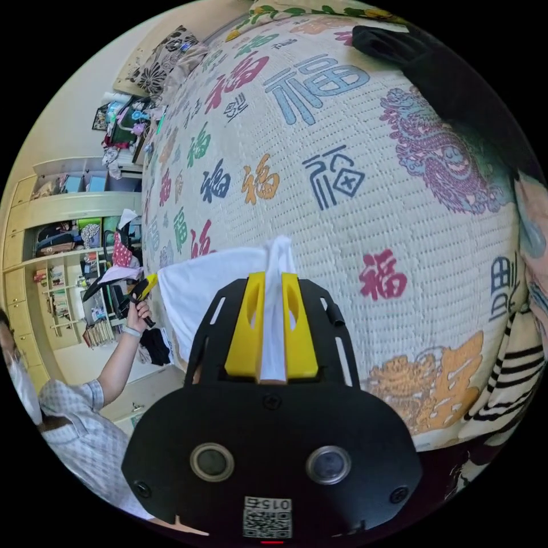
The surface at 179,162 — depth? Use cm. 34.0
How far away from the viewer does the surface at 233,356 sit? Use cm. 6.3
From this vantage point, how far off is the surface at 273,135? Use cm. 16.8
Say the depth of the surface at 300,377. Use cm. 5.7
